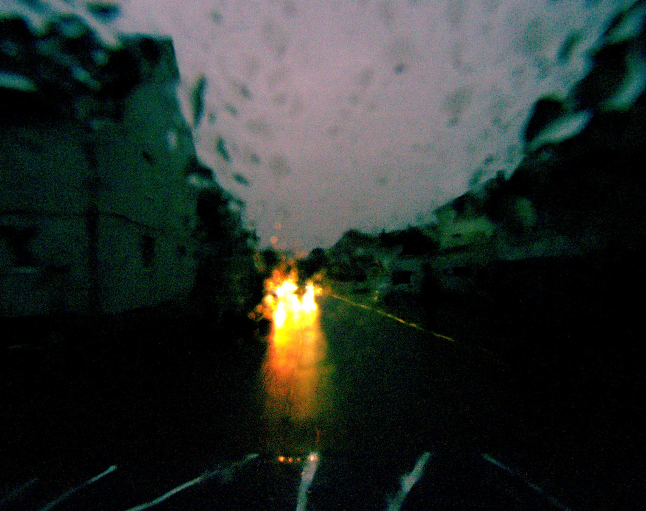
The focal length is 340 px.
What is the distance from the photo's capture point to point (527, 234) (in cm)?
1415

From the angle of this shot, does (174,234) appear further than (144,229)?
Yes

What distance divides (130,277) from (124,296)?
69cm

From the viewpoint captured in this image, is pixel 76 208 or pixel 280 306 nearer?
pixel 76 208

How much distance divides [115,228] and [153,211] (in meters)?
2.56

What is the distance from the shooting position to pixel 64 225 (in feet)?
29.0

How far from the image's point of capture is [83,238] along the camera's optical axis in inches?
350

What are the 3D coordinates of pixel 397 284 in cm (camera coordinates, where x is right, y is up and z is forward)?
(446, -177, 2020)

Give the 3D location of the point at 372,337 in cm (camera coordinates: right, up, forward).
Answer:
(144, -240, 964)

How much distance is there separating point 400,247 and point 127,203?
41.5m

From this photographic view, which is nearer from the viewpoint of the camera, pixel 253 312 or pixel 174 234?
pixel 253 312

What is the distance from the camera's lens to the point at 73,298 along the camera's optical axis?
878 centimetres

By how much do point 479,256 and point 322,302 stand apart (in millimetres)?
11215

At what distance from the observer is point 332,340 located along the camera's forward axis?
30.4 ft

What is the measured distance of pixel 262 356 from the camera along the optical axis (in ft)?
24.5

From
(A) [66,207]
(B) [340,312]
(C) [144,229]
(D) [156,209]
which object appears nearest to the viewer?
(A) [66,207]

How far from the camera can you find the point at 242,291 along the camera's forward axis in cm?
1039

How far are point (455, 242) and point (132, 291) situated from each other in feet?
119

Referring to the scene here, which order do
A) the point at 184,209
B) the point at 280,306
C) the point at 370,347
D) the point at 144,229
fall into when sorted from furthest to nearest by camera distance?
the point at 280,306, the point at 184,209, the point at 144,229, the point at 370,347

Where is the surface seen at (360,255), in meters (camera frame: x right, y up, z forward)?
(6.83, -0.10, 61.32)

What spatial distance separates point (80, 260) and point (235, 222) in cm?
2483

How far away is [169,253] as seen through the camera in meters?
13.2

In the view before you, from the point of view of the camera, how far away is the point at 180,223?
14441mm
